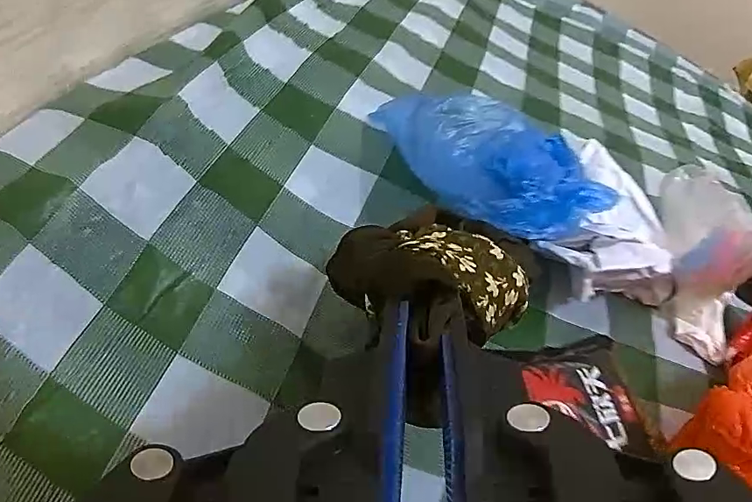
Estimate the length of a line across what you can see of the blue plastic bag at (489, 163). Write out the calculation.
True size ≈ 10.2 cm
Opposite edges: (385, 104), (583, 217)
Size in pixels = √((583 − 385)² + (217 − 104)²) = 228 px
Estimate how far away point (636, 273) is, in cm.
22.1
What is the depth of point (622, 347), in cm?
22.1
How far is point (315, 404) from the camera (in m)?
0.079
